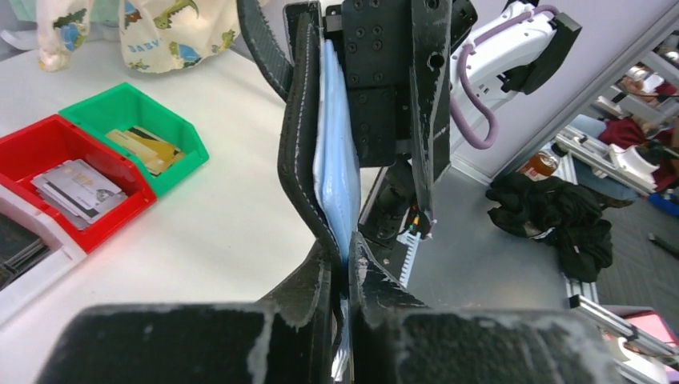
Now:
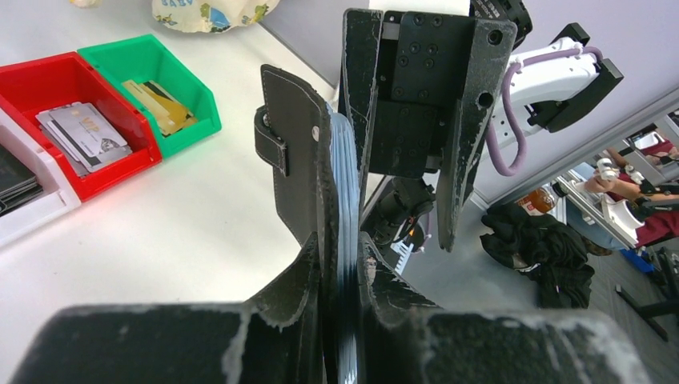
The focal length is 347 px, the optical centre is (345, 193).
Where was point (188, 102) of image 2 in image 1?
[173, 138]
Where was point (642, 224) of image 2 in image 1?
[657, 167]
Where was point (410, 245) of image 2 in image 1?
[417, 233]
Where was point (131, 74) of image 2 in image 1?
[114, 123]
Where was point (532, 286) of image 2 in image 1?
[551, 251]
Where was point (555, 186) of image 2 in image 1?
[553, 146]
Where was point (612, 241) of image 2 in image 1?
[628, 190]
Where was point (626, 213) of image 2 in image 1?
[637, 159]
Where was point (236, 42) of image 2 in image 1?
[211, 72]
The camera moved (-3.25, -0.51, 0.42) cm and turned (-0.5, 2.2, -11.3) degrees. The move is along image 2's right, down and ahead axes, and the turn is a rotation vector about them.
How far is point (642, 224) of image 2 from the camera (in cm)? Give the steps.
In image 1: (657, 167)
Lens distortion: small
With the camera's turn undone = (657, 167) rotated by (0.5, -2.2, 11.3) degrees = (633, 223)
Shift in x = 633 - 642 = -9 px, too small to triangulate
Estimated depth: about 126.9 cm
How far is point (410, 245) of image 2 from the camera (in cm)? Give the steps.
In image 1: (417, 233)
Lens distortion: small
With the camera's turn undone = (417, 233) rotated by (0.5, -2.2, 11.3) degrees = (394, 242)
Shift in x = 394 - 410 = -16 px
Pixels from centre = 394 - 345 = 49 px
Depth = (focal length * move right - pixels from centre * move ahead) / shift = (347 * (-3.25) - 49 * 0.42) / (-16) = (-1127.75 - 20.58) / (-16) = -1148.33 / (-16) = 71.8 cm
